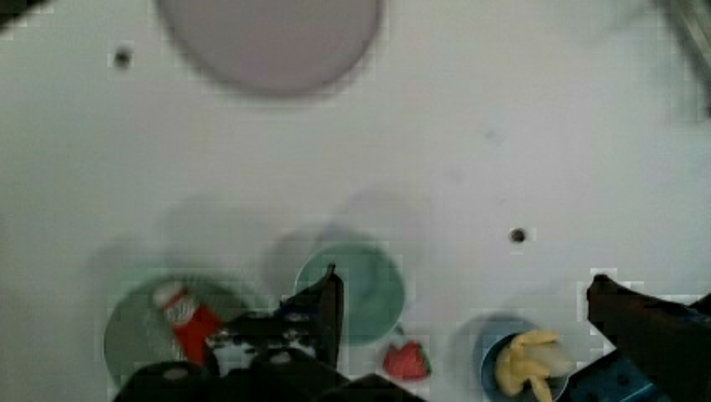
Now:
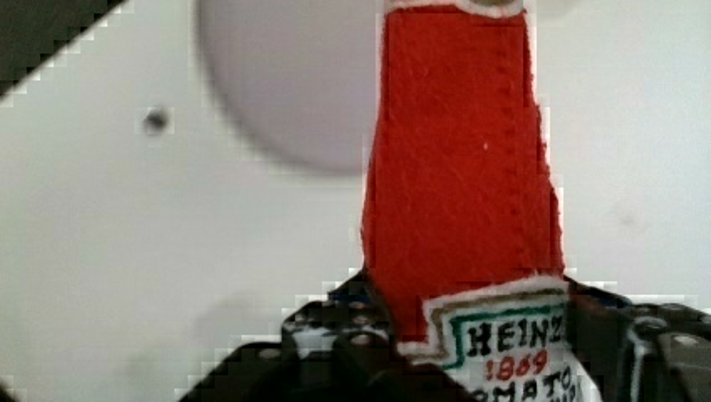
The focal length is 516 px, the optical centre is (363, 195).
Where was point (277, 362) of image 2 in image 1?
on the gripper
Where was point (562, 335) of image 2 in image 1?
moved
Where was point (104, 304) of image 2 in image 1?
hidden
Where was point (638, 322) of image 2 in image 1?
on the gripper
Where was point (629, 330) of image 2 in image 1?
on the gripper
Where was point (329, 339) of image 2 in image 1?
on the gripper
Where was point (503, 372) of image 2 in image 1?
out of view
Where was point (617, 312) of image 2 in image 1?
on the gripper
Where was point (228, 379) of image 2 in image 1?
on the gripper
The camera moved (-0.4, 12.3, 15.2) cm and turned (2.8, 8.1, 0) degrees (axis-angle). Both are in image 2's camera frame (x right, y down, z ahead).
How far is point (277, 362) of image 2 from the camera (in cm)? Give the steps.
Match in image 1: it moves with the camera, so can't triangulate
Depth ≈ 10.0 cm
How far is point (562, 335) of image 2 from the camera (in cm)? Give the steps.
Match in image 1: it moved, so can't triangulate
Depth ≈ 14.3 cm
